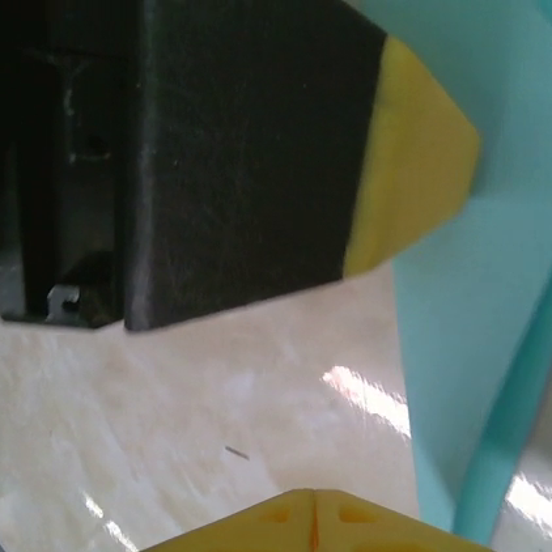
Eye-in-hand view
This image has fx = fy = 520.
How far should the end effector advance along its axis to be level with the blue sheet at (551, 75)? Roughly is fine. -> Estimated 4 cm.
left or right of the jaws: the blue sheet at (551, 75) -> Right, I think.
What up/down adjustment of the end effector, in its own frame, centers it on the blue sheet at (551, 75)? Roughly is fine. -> About 7 cm up.
